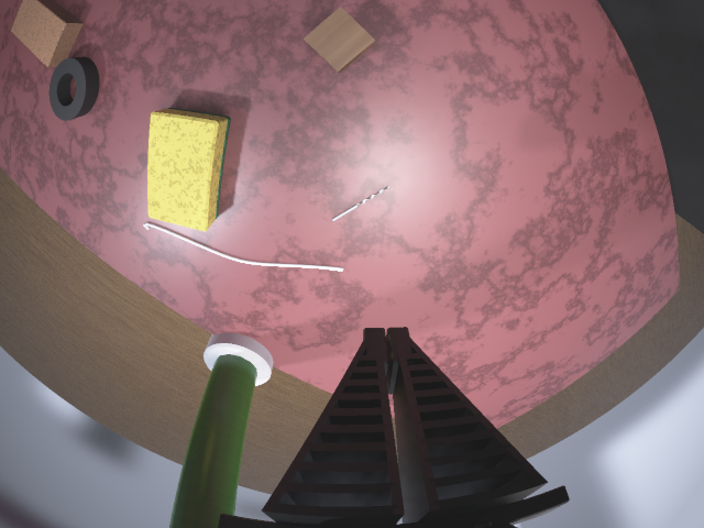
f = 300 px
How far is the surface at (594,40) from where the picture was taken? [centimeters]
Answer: 14.9 centimetres
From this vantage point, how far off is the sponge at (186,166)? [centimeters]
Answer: 19.4 centimetres
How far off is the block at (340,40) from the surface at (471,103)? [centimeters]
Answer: 11.2 centimetres
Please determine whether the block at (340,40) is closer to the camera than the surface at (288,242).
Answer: yes
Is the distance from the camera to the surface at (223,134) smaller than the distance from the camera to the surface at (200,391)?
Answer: yes
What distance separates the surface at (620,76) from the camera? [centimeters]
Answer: 16.2 centimetres
